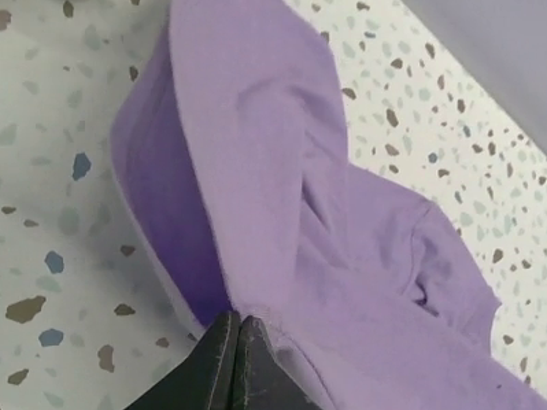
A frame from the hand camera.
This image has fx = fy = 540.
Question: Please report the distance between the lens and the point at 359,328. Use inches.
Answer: 17.3 in

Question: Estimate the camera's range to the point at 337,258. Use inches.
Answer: 18.0 in

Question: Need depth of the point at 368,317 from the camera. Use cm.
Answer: 45.0 cm

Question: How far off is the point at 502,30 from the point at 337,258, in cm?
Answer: 39.9 cm

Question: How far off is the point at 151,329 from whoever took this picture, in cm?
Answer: 39.3 cm

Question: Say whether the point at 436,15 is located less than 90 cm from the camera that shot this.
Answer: Yep

